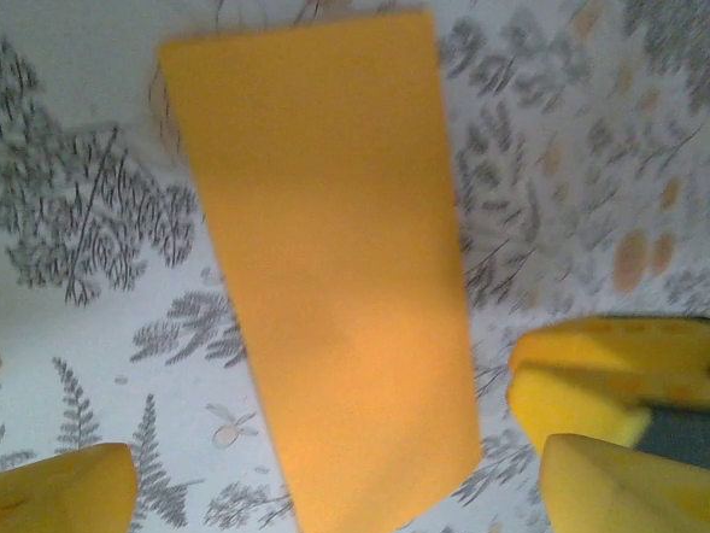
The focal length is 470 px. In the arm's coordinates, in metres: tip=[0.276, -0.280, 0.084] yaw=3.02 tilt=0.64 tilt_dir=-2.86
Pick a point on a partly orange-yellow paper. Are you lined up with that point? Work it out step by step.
Partly orange-yellow paper: at (312, 126)
Where the gripper would land, going straight down: (213, 361)
Offset right in the image ≈ 0.037 m
Offset up in the image ≈ 0.073 m
Image right, in the arm's axes = (cos(yaw), sin(yaw)) = (cos(3.02), sin(3.02)) = (-0.993, 0.121)
Image up, in the arm's axes = (-sin(yaw), cos(yaw)) = (-0.121, -0.993)
Move = offset right × image right + offset up × image up = 0.037 × (-0.993, 0.121) + 0.073 × (-0.121, -0.993) = (-0.046, -0.068) m
New position = tip + move = (0.276, -0.280) + (-0.046, -0.068) = (0.230, -0.348) m
Length of the move = √((-0.046)² + (-0.068)²) = 0.082 m
Lined up (within 0.02 m)? 0.082 ≥ 0.02, so no
